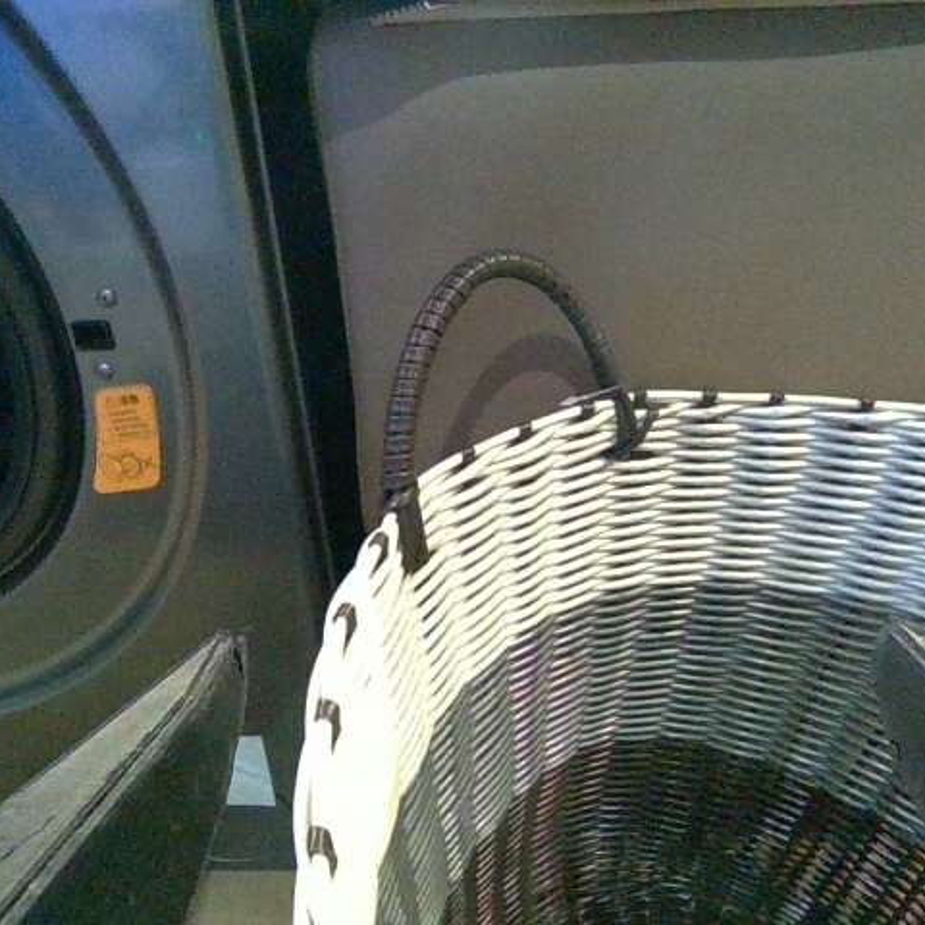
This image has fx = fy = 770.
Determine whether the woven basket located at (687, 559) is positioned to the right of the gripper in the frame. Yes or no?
Yes
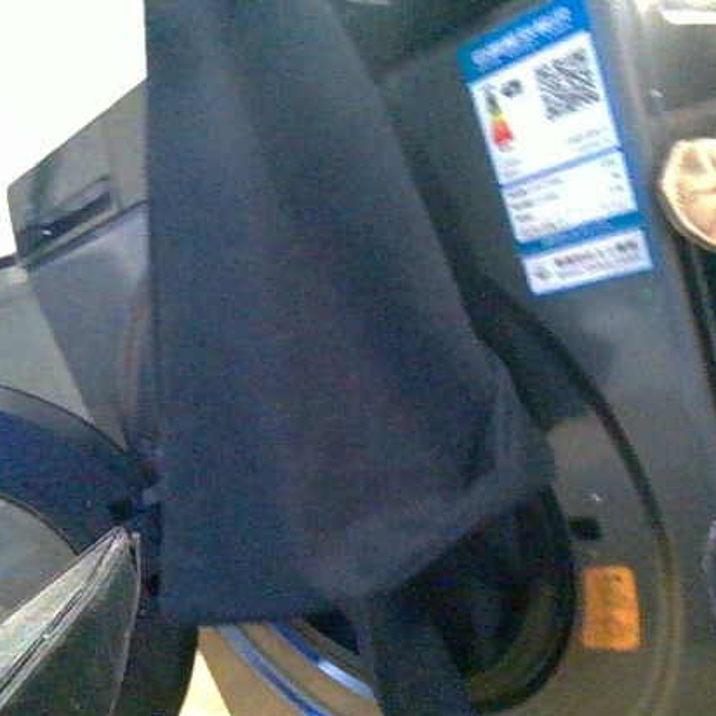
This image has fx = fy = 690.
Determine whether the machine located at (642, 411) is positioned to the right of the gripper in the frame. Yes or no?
Yes
